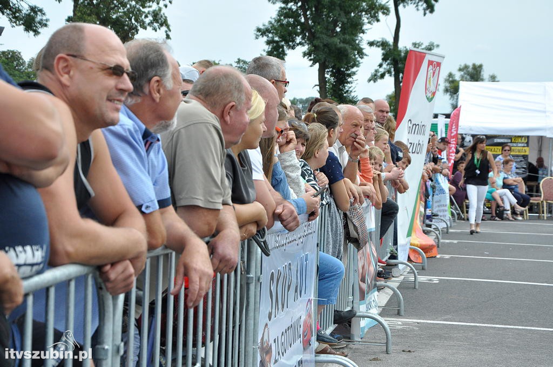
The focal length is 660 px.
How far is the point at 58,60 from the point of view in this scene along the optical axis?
2.03 m

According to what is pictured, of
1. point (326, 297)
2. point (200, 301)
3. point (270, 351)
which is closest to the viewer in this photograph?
point (200, 301)

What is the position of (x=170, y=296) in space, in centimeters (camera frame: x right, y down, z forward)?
(-40, 42, 250)

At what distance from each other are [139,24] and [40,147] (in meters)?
28.9

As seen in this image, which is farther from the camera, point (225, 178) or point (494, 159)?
point (494, 159)

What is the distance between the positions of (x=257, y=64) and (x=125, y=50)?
316 cm

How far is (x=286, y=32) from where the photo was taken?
37.9 meters

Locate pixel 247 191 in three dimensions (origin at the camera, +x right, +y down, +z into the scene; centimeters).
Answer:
(-15, 4, 342)

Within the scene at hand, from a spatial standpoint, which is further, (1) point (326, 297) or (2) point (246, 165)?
(1) point (326, 297)

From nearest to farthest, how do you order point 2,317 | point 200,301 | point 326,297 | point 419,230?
1. point 2,317
2. point 200,301
3. point 326,297
4. point 419,230

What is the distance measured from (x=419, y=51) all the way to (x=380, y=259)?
2930 mm

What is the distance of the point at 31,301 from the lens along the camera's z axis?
165cm

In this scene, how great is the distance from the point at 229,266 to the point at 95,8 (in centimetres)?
2629

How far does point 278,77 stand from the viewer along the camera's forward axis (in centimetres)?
521

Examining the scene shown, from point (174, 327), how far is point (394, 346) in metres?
3.41

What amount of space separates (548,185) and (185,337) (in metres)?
20.2

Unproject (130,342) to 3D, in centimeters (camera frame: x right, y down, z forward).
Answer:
(-49, 53, 222)

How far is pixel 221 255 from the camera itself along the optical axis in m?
2.83

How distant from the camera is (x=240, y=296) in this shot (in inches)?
128

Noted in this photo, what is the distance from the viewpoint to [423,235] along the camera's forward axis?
11062mm

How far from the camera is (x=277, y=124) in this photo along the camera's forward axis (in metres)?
4.41

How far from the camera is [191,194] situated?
2799mm
